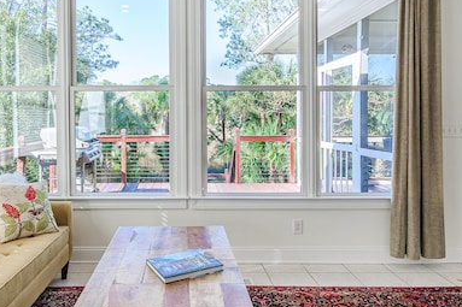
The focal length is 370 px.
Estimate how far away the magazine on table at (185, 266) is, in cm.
174.2
